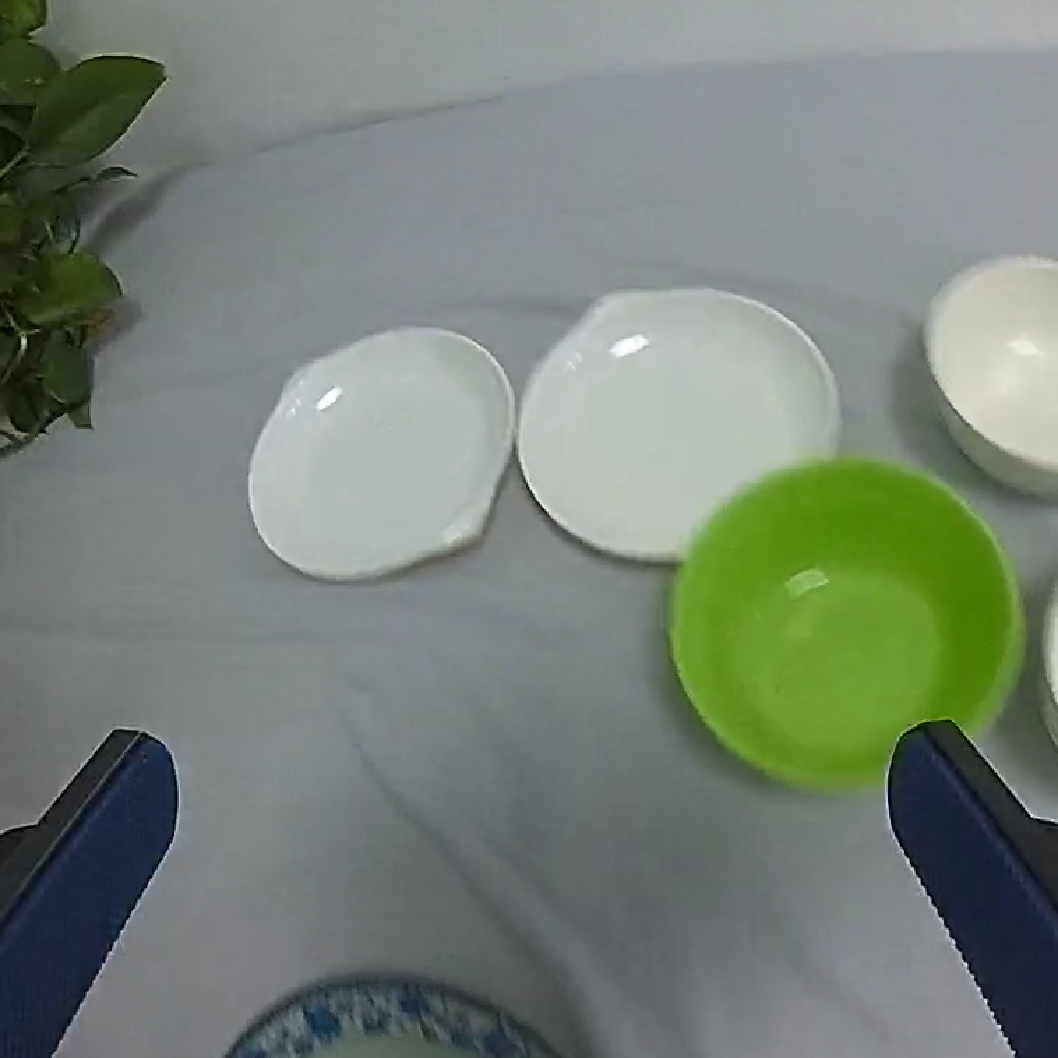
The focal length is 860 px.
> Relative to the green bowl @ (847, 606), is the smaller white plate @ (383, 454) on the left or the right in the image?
Left.
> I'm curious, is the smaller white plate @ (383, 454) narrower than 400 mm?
Yes.
